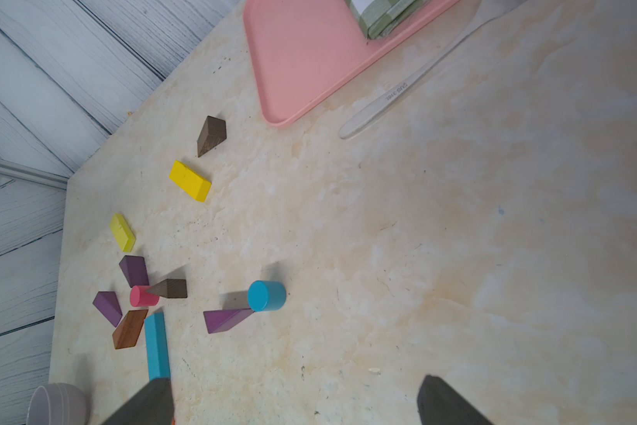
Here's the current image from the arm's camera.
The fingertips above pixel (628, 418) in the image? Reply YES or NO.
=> YES
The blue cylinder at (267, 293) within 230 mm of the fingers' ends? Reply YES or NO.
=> YES
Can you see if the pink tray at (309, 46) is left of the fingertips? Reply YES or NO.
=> NO
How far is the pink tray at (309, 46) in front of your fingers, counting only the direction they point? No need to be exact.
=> 30 cm
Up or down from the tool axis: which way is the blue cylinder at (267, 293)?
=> down
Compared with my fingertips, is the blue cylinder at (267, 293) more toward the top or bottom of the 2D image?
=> top
